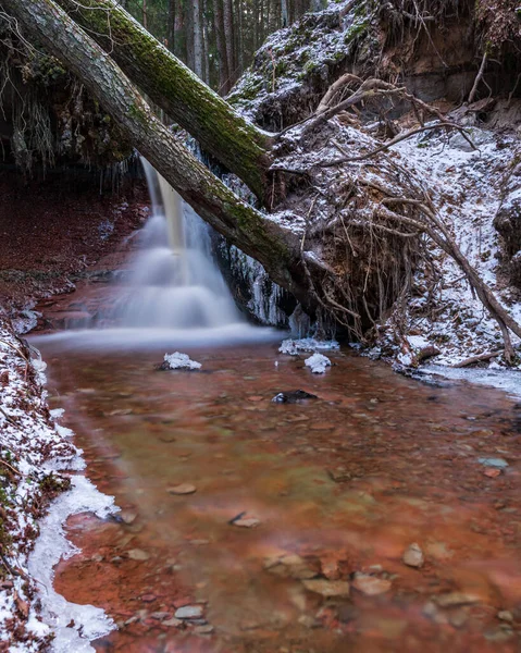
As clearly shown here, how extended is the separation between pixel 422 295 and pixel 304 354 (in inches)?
62.9

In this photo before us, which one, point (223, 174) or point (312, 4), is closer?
point (223, 174)

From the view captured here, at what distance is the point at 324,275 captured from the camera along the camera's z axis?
5539 mm

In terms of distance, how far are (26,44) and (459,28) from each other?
670 cm

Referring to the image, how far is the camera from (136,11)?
20.9m

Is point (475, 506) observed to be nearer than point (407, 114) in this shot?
Yes

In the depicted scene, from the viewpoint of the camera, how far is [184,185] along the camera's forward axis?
5.34 metres

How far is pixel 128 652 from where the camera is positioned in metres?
1.35

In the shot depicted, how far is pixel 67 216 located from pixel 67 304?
3373mm

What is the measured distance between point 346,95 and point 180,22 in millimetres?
15179

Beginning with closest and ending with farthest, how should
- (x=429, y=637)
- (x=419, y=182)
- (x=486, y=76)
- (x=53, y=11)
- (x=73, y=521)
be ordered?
(x=429, y=637), (x=73, y=521), (x=53, y=11), (x=419, y=182), (x=486, y=76)

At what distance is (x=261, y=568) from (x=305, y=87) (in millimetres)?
8477

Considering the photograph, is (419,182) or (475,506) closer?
(475,506)

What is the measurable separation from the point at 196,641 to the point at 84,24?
6.64 metres

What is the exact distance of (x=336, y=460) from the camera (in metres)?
2.61

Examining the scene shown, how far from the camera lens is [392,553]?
5.91 ft

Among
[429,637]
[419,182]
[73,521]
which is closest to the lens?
[429,637]

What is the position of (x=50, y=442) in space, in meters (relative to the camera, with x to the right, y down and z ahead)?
(-1.14, 0.63, 2.57)

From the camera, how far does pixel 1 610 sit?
130 centimetres

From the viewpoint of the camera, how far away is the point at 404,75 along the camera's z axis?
852cm

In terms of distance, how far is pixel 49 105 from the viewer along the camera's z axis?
8.59 meters

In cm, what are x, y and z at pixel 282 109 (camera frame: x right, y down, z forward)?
(39, -389, 845)

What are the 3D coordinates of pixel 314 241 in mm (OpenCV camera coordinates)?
(650, -1020, 5633)
